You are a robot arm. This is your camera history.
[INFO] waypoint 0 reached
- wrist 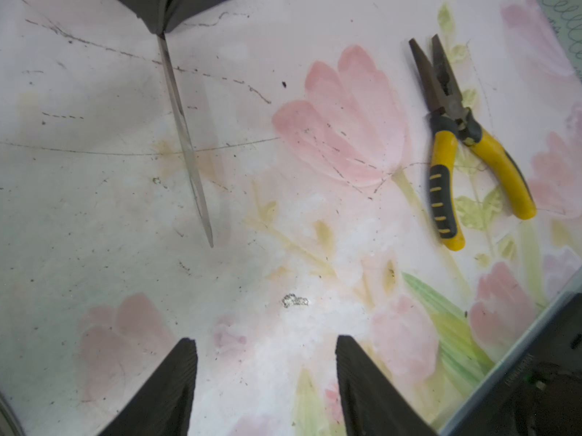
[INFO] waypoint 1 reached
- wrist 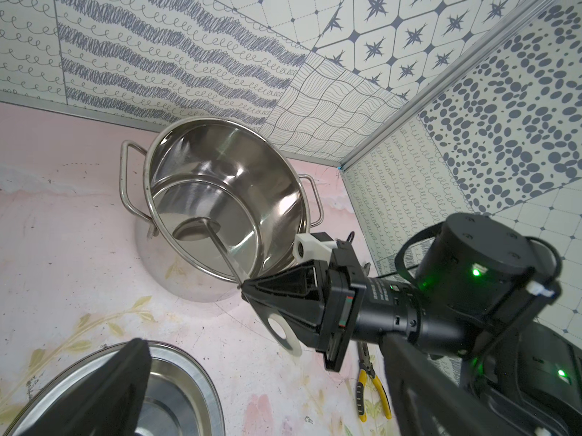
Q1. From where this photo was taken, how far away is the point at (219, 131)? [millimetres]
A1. 422

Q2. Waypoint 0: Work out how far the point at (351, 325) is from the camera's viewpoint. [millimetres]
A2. 177

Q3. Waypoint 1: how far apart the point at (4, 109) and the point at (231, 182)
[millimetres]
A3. 399

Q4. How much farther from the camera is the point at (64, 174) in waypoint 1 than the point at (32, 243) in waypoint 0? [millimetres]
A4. 251

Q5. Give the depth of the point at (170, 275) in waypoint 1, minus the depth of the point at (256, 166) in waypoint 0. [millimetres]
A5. 214

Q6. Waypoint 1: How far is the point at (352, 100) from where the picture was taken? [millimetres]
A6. 667

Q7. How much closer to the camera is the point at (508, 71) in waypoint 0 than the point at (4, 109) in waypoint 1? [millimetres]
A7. 112

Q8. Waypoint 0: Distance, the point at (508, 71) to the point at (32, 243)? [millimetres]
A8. 392

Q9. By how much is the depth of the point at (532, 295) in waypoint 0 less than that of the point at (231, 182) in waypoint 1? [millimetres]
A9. 297

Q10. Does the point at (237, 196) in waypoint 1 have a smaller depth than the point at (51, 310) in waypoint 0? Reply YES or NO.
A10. NO.

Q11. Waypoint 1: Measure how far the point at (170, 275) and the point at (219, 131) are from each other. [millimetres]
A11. 245

